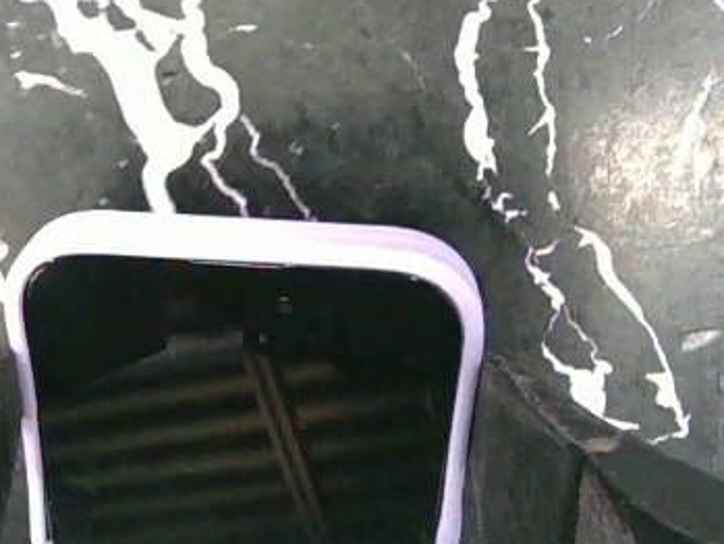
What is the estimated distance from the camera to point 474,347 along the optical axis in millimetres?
143

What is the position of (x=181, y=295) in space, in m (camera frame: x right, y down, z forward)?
(-0.028, 0.004, 0.139)

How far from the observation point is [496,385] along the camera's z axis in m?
0.13

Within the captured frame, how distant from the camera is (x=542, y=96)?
0.474 ft

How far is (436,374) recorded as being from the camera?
0.14 m

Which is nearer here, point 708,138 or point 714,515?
point 714,515

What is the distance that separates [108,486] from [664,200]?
0.11 m

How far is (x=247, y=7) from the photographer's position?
0.464 ft

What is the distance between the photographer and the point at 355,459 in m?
0.15

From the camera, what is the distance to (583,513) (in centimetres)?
9.5

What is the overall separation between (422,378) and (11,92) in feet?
0.28

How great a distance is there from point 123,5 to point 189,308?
0.164 ft

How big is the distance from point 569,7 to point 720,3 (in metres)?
0.02

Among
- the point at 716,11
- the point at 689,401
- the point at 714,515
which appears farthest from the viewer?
the point at 689,401

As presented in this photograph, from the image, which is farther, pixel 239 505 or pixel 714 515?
pixel 239 505

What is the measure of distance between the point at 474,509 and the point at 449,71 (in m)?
0.08

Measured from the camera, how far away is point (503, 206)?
0.15 metres

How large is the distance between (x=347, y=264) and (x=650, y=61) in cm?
5.6

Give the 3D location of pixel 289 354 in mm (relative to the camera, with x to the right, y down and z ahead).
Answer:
(-12, 13, 143)

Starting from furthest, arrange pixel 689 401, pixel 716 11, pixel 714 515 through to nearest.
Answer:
pixel 689 401, pixel 716 11, pixel 714 515

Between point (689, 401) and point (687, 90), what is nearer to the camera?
point (687, 90)

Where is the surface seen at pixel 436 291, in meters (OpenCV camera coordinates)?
(0.011, 0.003, 0.139)

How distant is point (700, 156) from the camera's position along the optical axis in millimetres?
147
